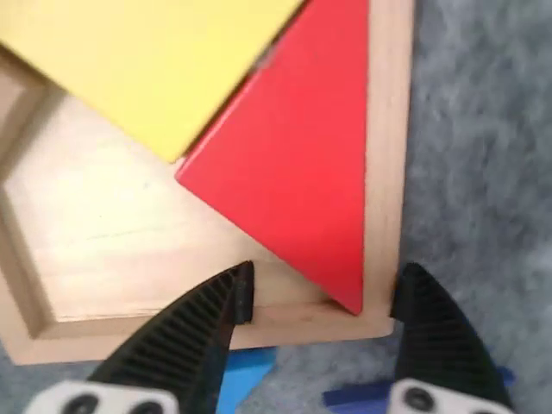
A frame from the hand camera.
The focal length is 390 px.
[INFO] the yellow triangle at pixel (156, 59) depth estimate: 8.7 centimeters
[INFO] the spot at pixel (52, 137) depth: 10.4 centimeters
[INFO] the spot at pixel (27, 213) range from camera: 11.2 centimeters
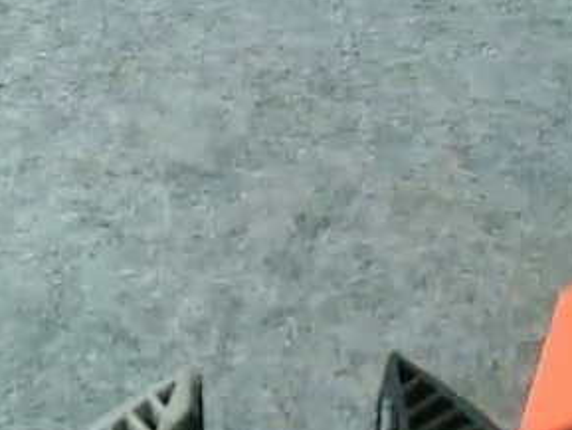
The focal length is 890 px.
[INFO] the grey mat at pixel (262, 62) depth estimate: 30.9 centimeters
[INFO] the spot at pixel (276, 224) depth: 25.4 centimeters
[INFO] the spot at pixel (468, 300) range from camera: 22.9 centimeters
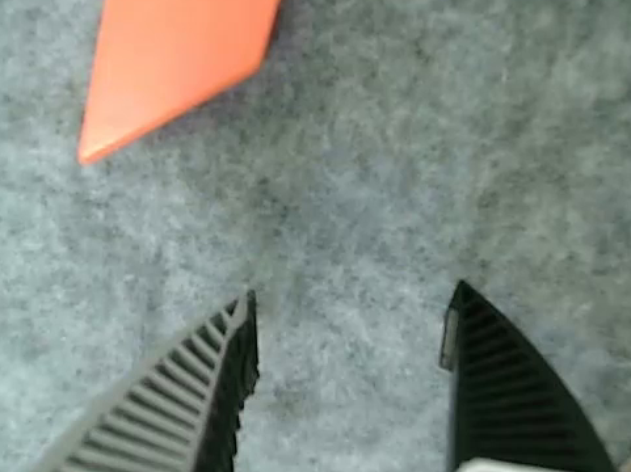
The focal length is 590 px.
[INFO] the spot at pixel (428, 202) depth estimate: 11.7 centimeters
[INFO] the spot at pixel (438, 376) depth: 13.5 centimeters
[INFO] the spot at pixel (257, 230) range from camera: 11.9 centimeters
